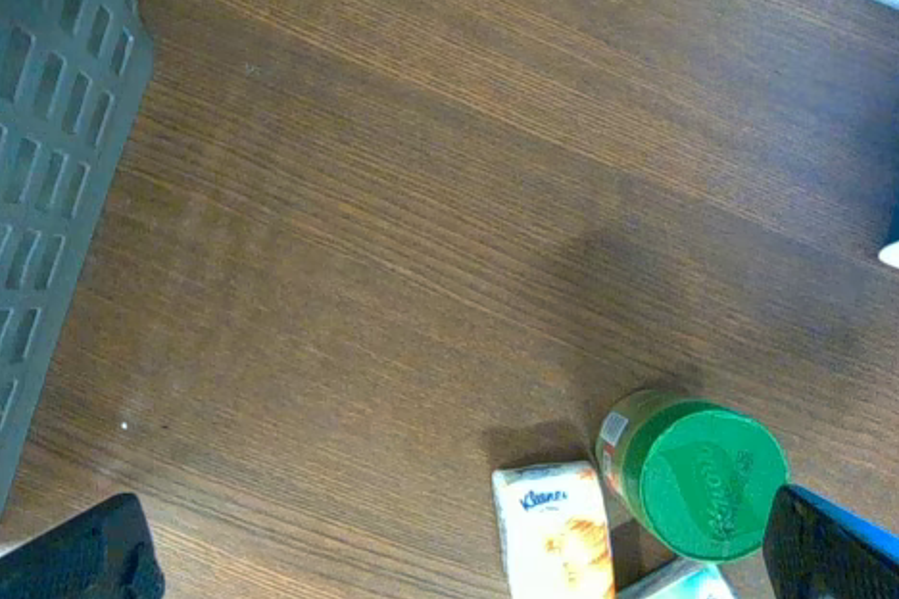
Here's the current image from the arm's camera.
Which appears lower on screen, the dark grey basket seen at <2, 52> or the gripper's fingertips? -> the gripper's fingertips
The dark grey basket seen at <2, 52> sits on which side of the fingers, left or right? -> left
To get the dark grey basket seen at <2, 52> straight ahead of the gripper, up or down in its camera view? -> up
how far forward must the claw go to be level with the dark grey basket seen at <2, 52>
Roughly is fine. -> 17 cm
